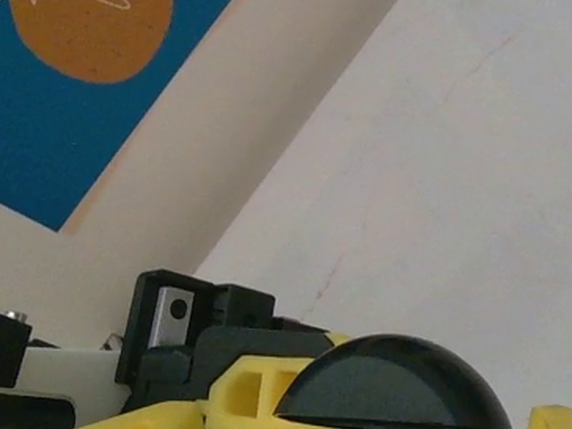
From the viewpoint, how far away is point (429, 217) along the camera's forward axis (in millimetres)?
494

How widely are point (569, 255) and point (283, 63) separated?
460 mm

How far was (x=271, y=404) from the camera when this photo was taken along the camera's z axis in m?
0.15

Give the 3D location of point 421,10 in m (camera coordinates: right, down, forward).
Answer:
(0.148, -0.222, 0.656)

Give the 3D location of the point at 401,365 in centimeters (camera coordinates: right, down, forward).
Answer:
(2.1, 2.7, 10.9)

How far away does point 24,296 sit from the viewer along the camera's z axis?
707 mm

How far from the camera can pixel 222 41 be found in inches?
27.94

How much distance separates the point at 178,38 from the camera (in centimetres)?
68.6

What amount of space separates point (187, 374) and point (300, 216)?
1.517ft

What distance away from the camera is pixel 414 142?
554 mm

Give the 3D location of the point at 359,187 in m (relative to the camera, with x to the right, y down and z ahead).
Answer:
(0.070, -0.025, 0.578)

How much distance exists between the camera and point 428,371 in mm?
107

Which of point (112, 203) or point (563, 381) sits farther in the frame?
point (112, 203)

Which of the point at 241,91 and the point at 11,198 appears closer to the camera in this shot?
the point at 11,198

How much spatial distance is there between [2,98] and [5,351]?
550mm

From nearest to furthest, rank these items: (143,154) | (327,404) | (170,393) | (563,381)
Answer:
(327,404), (170,393), (563,381), (143,154)

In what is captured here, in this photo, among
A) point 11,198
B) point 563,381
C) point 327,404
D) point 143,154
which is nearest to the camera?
point 327,404

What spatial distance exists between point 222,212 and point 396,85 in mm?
281

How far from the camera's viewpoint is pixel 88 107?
0.67 m

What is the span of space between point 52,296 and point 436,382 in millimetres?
680

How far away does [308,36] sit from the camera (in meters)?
0.75

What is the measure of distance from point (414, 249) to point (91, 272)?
0.41m

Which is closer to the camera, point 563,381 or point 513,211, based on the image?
point 563,381
